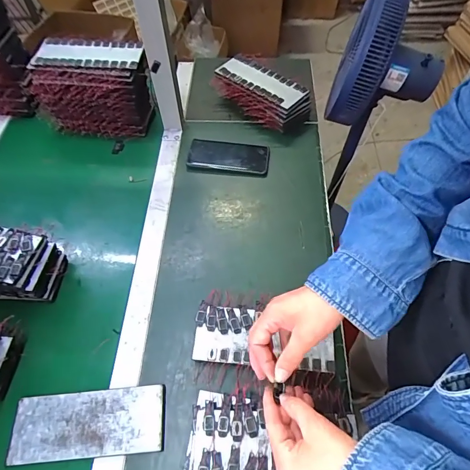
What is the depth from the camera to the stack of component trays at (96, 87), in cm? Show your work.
Opposite edges: (24, 86), (148, 86)
Actual size parallel to the image plane ≈ 25.9 cm
Size in pixels = 148 − 24 = 124 px
Focal length ≈ 350 px
Distance = focal length × actual size / size in pixels = 350 × 25.9 / 124 = 73.1 cm
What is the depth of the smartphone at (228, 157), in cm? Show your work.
Opposite edges: (188, 154), (269, 162)
Actual size parallel to the image plane ≈ 16.8 cm
Size in pixels = √((269 − 188)² + (162 − 154)²) = 81 px
Distance = focal length × actual size / size in pixels = 350 × 16.8 / 81 = 72.6 cm
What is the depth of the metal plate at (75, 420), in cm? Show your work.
Opposite edges: (11, 432), (164, 417)
Actual size parallel to the image plane ≈ 20.8 cm
Size in pixels = √((164 − 11)² + (432 − 417)²) = 154 px
Distance = focal length × actual size / size in pixels = 350 × 20.8 / 154 = 47.3 cm
